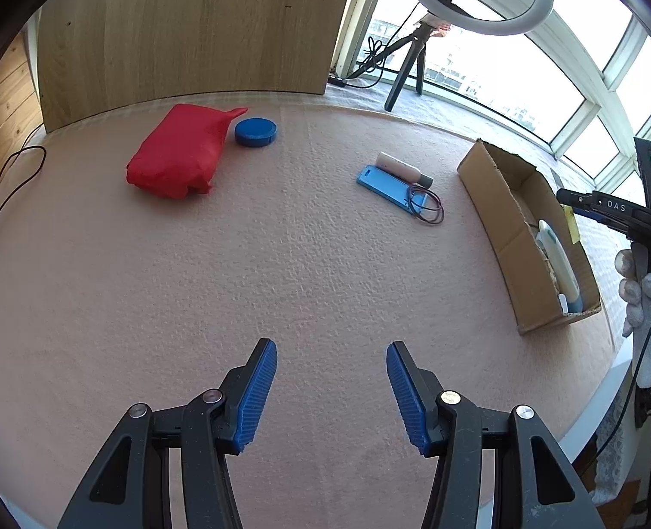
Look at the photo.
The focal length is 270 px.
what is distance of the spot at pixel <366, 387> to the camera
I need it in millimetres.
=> 168
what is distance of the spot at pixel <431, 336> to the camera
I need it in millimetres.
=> 198
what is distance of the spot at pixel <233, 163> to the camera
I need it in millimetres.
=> 245
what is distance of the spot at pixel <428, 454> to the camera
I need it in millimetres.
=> 57
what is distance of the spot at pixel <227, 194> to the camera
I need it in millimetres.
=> 224
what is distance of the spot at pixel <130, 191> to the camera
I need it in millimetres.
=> 204
